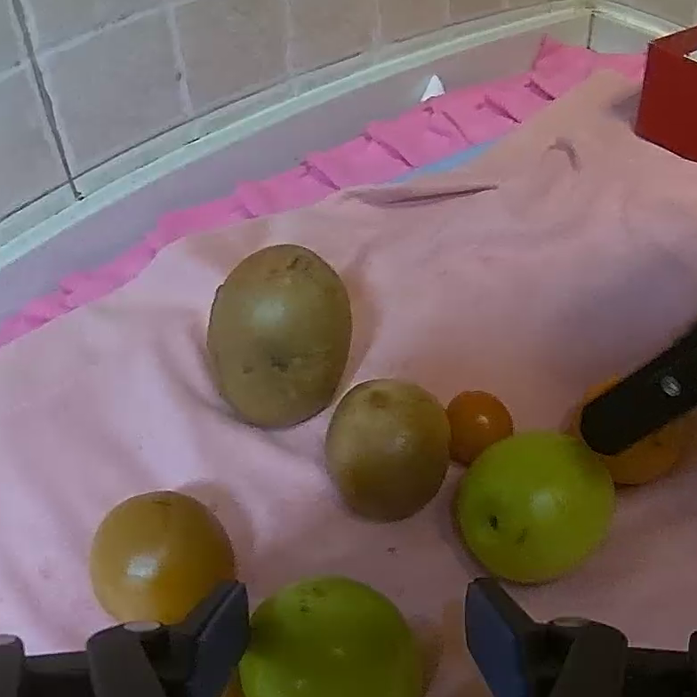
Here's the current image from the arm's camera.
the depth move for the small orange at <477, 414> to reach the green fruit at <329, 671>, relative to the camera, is closer
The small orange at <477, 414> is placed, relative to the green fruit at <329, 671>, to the right in this shot.
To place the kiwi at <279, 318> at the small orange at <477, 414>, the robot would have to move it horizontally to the right in the image.
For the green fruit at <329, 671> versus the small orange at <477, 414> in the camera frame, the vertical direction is down.
